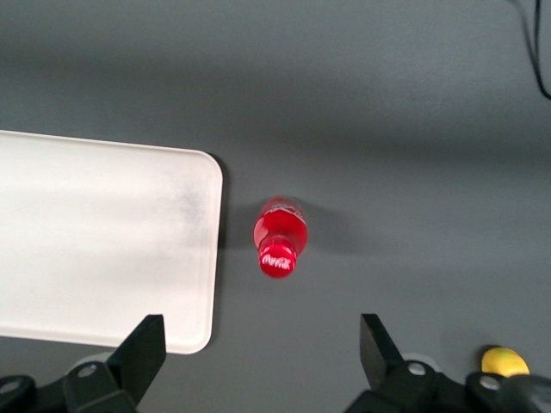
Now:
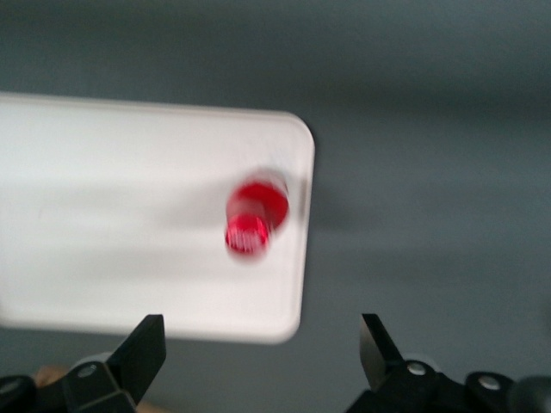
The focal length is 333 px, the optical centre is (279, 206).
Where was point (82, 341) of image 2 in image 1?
[12, 350]
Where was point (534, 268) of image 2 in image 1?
[432, 298]
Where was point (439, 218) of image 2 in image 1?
[341, 248]
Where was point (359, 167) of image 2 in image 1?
[266, 199]
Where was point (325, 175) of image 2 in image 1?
[235, 205]
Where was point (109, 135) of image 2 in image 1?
[45, 164]
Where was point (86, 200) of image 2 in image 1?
[22, 220]
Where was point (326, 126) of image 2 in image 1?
[236, 163]
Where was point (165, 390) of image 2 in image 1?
hidden
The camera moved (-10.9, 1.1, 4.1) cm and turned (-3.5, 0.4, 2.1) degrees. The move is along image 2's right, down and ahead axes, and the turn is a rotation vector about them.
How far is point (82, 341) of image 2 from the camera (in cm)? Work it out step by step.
Same point in image 1: (12, 350)
Lens distortion: small
Without the rotation = (12, 350) rotated by (3.5, -0.4, -2.1) degrees = (20, 337)
Shift in x = 20 - 82 = -62 px
Pixels from centre = 20 - 279 = -259 px
Depth = (focal length * move right - pixels from centre * move ahead) / shift = (333 * (-10.9) - (-259) * 4.1) / (-62) = (-3629.7 - (-1061.9)) / (-62) = -2567.8 / (-62) = 41.4 cm
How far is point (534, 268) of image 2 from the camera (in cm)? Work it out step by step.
Same point in image 1: (432, 298)
Lens distortion: small
Without the rotation = (432, 298) rotated by (3.5, -0.4, -2.1) degrees = (430, 271)
Shift in x = 430 - 534 = -104 px
Pixels from centre = 430 - 279 = 151 px
Depth = (focal length * move right - pixels from centre * move ahead) / shift = (333 * (-10.9) - 151 * 4.1) / (-104) = (-3629.7 - 619.1) / (-104) = -4248.8 / (-104) = 40.9 cm
